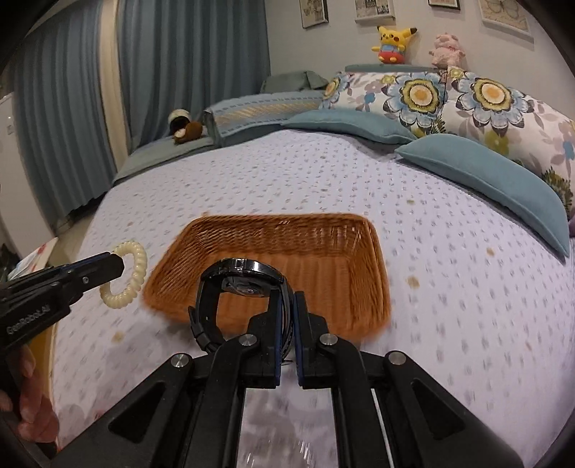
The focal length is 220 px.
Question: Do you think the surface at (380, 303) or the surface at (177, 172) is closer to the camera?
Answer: The surface at (380, 303)

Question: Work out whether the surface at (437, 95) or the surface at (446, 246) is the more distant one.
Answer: The surface at (437, 95)

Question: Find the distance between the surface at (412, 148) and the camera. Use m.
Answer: 0.565 m

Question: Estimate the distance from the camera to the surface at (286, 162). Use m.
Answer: 0.695 m

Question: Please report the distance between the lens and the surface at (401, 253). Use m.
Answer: 0.329 m

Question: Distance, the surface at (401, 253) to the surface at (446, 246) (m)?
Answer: 0.107 m

